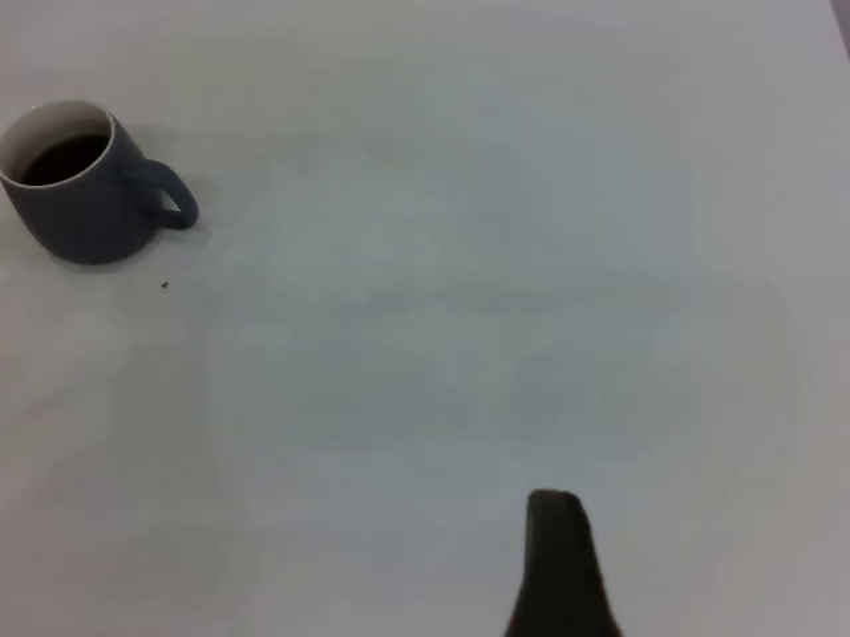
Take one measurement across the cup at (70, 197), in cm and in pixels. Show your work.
True size ≈ 9.3 cm
Edge pixels: (29, 229), (139, 147)
Size in pixels = √((139 − 29)² + (229 − 147)²) = 137 px
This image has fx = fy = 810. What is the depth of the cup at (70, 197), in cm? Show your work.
Depth = focal length × true size ÷ size in pixels = 810 × 9.3 ÷ 137 = 55.0 cm
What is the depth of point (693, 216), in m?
0.59
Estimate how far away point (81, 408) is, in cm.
53.6
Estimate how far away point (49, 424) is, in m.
0.53
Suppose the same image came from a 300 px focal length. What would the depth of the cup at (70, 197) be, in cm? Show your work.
Depth = focal length × true size ÷ size in pixels = 300 × 9.3 ÷ 137 = 20.4 cm
